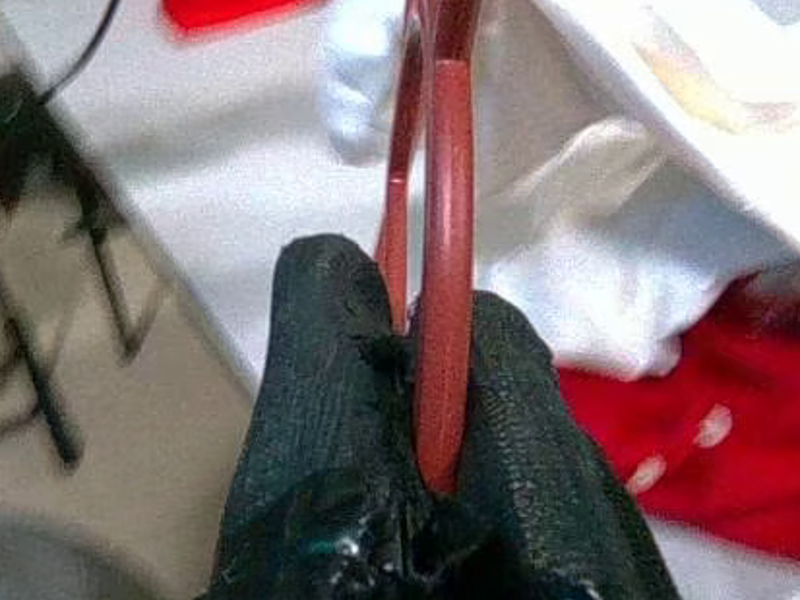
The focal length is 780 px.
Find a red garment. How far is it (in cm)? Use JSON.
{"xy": [779, 434], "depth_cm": 26.6}
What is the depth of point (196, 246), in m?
0.431
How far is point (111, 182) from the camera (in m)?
0.488
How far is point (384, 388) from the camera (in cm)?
6.6
